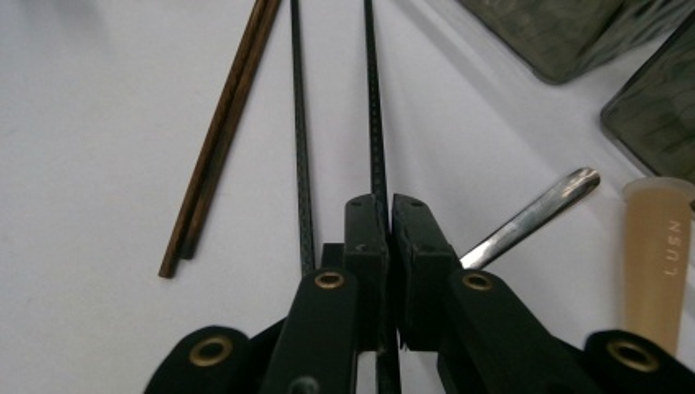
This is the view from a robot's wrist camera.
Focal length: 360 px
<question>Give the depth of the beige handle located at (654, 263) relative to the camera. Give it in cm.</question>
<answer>11.7 centimeters.</answer>
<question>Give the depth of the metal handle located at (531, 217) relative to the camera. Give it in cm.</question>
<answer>13.8 centimeters.</answer>
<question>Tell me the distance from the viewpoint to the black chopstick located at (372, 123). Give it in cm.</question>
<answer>16.1 centimeters.</answer>
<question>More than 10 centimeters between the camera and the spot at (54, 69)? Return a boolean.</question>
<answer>True</answer>
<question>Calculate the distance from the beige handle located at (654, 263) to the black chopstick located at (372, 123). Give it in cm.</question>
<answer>11.4 centimeters.</answer>
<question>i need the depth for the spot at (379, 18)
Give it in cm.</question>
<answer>19.4 centimeters.</answer>
